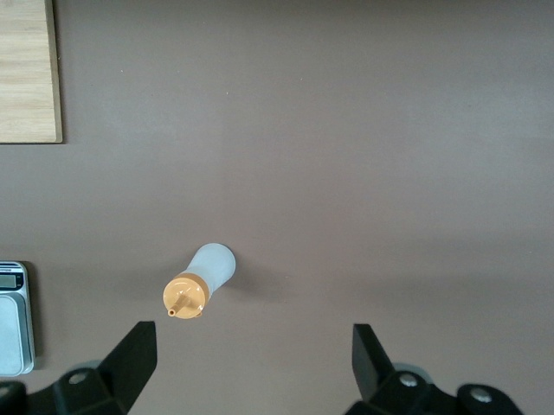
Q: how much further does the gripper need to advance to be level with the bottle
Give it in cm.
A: The approach-axis offset between the TCP and the bottle is 23.4 cm.
